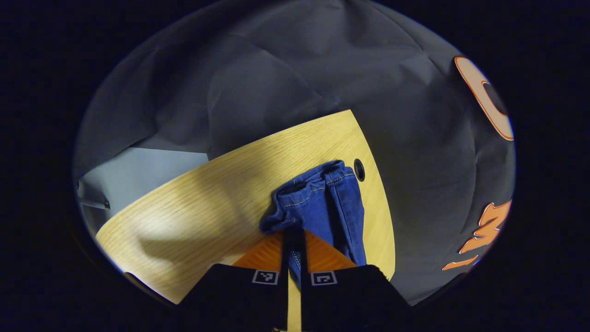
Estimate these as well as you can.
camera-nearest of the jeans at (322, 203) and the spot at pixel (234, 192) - the spot at pixel (234, 192)
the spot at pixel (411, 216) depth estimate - 386 mm
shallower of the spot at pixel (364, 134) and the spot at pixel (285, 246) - the spot at pixel (285, 246)
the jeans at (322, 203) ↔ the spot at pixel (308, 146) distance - 88 mm
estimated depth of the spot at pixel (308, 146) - 200 mm
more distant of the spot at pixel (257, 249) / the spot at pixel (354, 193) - the spot at pixel (354, 193)
